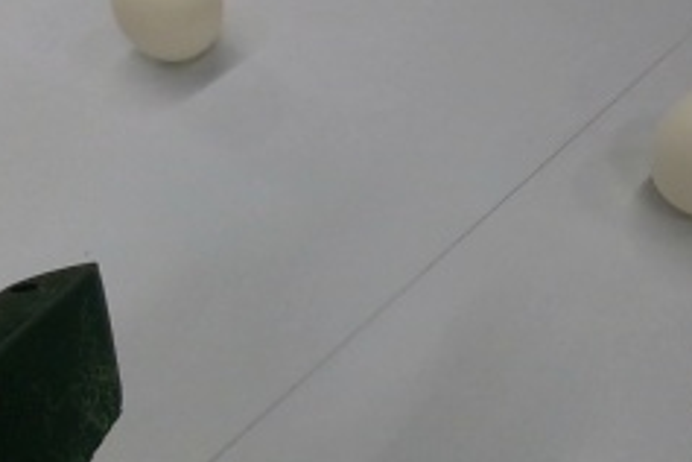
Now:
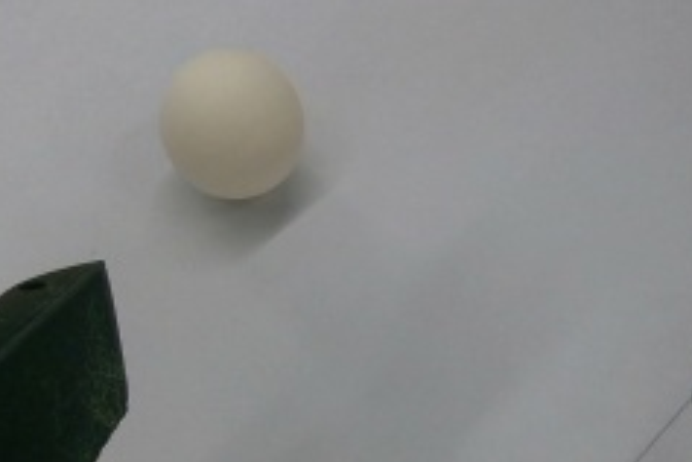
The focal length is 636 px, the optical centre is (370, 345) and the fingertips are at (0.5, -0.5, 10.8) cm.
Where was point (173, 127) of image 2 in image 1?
[123, 7]
